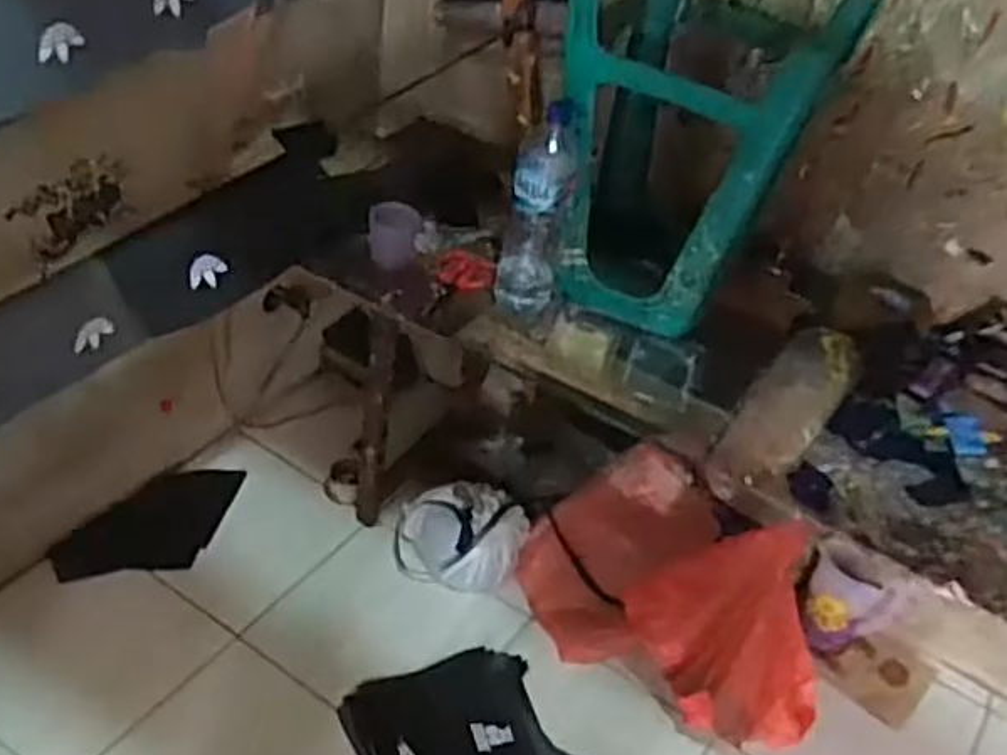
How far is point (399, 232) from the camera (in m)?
1.45
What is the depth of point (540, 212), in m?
1.38
